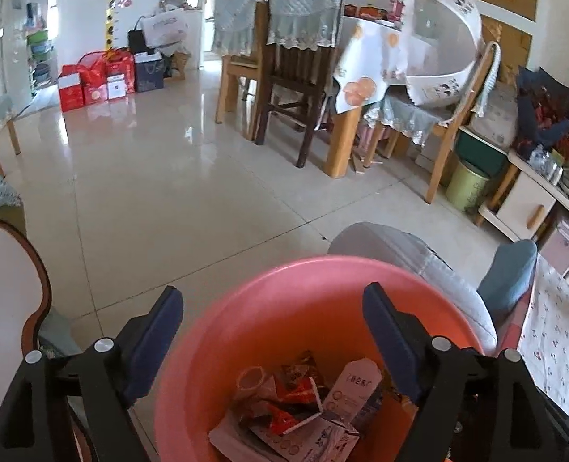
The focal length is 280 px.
The depth of pixel (335, 101) is 106.5 centimetres.
Pixel (450, 384) lies at roughly 5.9 centimetres from the camera.
The distance from the camera to pixel (378, 25) exceeds that to pixel (203, 361) by 67.4 centimetres.
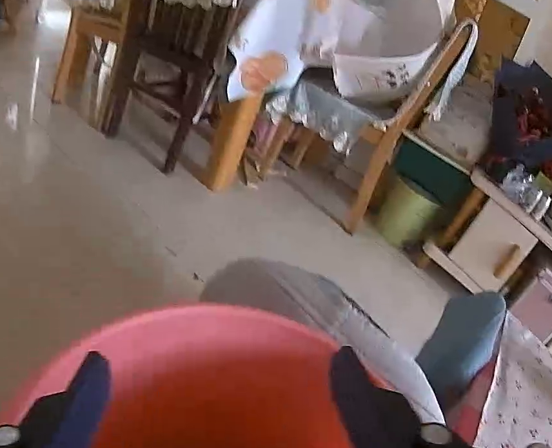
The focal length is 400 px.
The depth of pixel (345, 271) is 127.1 centimetres.
Pixel (236, 130) lies at roughly 124.9 centimetres from the camera.
The distance from the camera to pixel (69, 71) exceeds that to pixel (177, 273) by 68.2 centimetres.
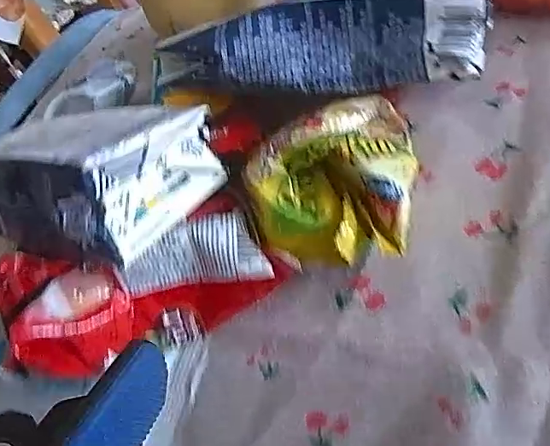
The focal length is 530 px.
The depth of pixel (224, 32) is 18.4 centimetres.
Pixel (25, 82) lies at roughly 43.2 centimetres from the camera.
The distance from the camera to pixel (456, 226) exceeds that to pixel (107, 419) by 7.4 centimetres.
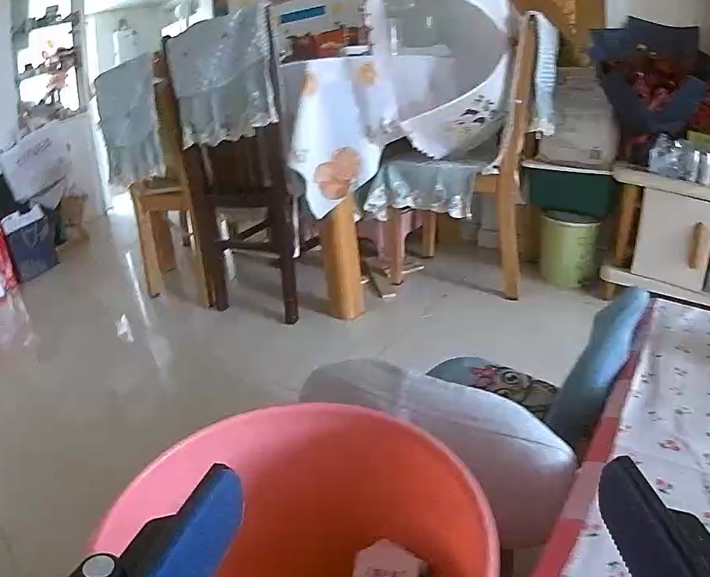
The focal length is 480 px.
The depth of pixel (491, 502) is 31.1 centimetres.
Pixel (455, 510) lies at roughly 23.2 centimetres from the camera.
The distance from the camera to pixel (583, 246) exceeds that to pixel (143, 411) by 26.9 centimetres.
